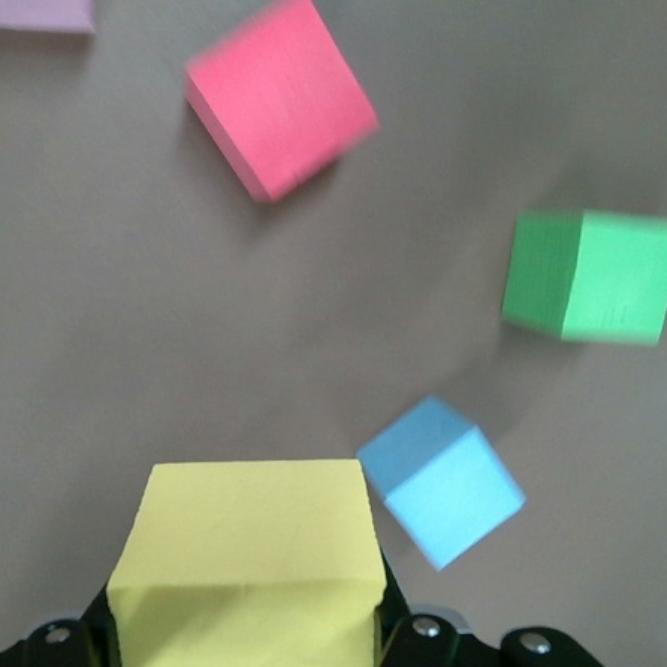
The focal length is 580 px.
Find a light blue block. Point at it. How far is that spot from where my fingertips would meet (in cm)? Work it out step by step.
Where the fingertips would meet: pixel (255, 572), depth ≈ 16.4 cm
Light blue block: pixel (440, 482), depth ≈ 30.7 cm
Ahead = object depth - fingertip depth = 30.7 - 16.4 = 14.3 cm
Right of the fingertips ≈ 8.9 cm
Down from the fingertips ≈ 0.4 cm
Straight-line distance = sqrt(ahead^2 + right^2 + down^2) = sqrt(14.3^2 + 8.9^2 + 0.4^2) = 16.8 cm
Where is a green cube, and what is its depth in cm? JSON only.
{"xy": [594, 277], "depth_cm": 29.3}
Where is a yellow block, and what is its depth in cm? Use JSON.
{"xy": [246, 575], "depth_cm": 12.0}
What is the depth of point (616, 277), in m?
0.29
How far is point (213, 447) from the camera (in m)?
0.34
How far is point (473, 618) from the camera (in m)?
0.41
